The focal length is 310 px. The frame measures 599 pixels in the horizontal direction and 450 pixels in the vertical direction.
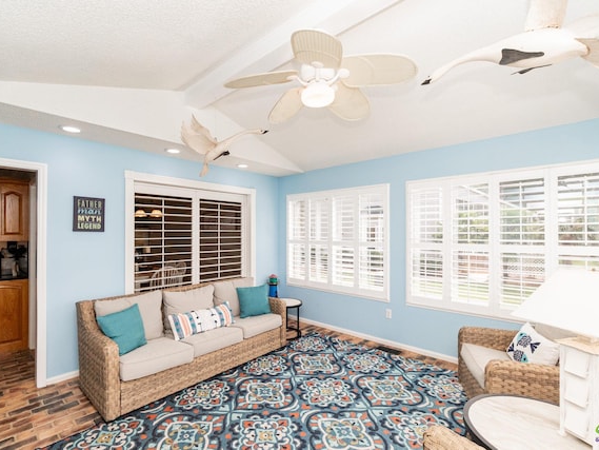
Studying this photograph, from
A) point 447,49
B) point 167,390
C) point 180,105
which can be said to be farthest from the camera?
point 180,105

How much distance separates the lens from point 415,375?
3287mm

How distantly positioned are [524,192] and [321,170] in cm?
265

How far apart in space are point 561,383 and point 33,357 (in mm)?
4950

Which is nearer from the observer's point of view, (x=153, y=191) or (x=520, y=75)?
(x=520, y=75)

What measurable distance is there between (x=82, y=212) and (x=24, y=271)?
75.6 inches

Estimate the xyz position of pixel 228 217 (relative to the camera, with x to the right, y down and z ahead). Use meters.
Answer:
(-1.11, -0.12, 4.90)

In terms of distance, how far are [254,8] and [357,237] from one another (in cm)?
323

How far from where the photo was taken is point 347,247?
4.68 meters

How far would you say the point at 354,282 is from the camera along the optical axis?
4600mm

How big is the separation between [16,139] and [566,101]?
497 cm

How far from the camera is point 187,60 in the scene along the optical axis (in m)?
2.51

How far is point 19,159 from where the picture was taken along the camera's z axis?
2.87 meters

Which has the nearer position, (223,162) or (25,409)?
(25,409)

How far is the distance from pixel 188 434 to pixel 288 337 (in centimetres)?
225

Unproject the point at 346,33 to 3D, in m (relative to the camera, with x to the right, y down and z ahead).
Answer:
(0.34, -1.40, 2.31)

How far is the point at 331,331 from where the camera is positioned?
478cm

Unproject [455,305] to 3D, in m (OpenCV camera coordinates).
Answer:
(1.79, 0.92, 3.67)

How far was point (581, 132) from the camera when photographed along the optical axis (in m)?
2.99

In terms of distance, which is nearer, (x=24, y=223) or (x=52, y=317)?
(x=52, y=317)

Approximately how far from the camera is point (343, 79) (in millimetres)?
1695

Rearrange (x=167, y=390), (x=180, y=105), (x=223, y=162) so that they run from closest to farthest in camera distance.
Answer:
(x=167, y=390) → (x=180, y=105) → (x=223, y=162)

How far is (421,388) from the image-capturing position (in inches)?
119
